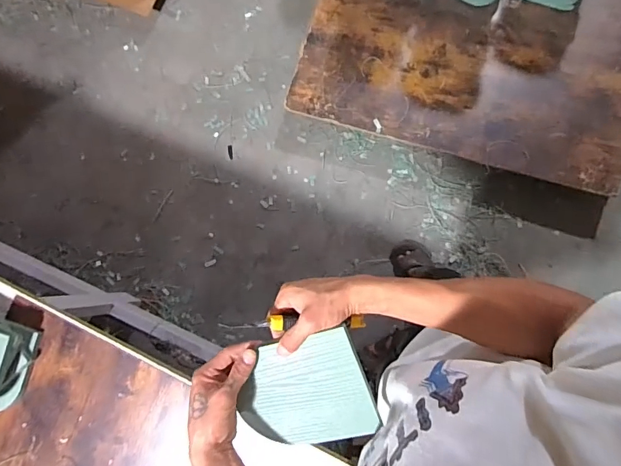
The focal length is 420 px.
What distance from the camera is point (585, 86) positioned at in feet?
4.75

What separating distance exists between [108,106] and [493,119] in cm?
151.4

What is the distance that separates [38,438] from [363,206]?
3.929 feet

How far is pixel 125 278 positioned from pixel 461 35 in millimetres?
1553

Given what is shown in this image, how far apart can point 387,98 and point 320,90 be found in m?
0.25

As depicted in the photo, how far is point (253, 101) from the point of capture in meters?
1.72

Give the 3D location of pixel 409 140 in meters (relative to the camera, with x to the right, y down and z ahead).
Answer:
(0.348, -0.326, 1.496)

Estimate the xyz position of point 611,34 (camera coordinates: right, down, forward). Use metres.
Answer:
(1.043, -0.687, 1.470)

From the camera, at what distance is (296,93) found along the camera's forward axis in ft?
5.10

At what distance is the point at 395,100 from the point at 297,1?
0.66 meters

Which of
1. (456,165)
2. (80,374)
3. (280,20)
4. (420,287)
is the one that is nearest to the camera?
(420,287)

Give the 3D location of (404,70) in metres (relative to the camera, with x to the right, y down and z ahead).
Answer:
(0.337, -0.580, 1.519)

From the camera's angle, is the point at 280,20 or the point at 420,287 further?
the point at 280,20

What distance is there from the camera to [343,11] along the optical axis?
1579 mm

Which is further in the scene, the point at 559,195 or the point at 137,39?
the point at 137,39

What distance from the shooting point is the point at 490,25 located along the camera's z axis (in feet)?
5.00

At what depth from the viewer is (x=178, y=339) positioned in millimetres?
1355

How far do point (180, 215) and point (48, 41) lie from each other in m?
1.01

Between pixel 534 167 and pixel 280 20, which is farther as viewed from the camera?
pixel 280 20

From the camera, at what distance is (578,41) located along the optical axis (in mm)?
1471

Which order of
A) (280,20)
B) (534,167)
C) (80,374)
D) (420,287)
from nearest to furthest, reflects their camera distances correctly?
(420,287) → (80,374) → (534,167) → (280,20)

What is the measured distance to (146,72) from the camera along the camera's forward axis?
1778 mm

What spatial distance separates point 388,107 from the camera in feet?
4.93
